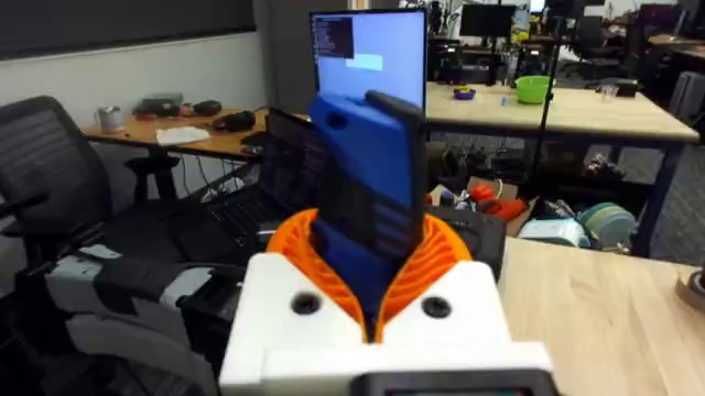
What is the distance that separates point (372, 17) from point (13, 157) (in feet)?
4.345

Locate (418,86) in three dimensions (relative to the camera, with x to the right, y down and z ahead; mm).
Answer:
(214, -372, 1410)

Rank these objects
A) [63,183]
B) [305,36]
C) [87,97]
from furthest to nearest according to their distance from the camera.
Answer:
[305,36]
[87,97]
[63,183]

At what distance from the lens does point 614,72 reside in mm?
5453

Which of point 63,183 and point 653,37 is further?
point 653,37

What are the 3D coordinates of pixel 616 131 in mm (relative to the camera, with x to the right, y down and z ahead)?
(1289, -303, 1996)

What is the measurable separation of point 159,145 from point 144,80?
76.5cm

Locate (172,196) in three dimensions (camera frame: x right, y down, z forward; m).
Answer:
(-0.884, 0.020, 1.929)

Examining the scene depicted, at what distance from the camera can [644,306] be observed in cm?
65.7

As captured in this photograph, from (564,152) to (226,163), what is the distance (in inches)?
88.26

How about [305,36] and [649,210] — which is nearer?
[649,210]

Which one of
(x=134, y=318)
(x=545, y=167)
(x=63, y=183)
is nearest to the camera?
(x=134, y=318)

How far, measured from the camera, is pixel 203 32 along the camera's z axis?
8.055ft

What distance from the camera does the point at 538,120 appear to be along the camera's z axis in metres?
2.108

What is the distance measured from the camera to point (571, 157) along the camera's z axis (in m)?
2.439

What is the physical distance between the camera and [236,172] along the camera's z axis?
2883mm

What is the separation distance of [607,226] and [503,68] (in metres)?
3.590

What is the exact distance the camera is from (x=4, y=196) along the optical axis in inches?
51.67

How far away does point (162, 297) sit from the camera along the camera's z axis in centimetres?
38.0

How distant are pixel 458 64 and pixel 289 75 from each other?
1269mm

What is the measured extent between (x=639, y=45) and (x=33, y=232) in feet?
21.374

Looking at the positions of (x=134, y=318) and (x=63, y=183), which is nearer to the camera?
(x=134, y=318)

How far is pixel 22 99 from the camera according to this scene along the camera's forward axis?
1591mm
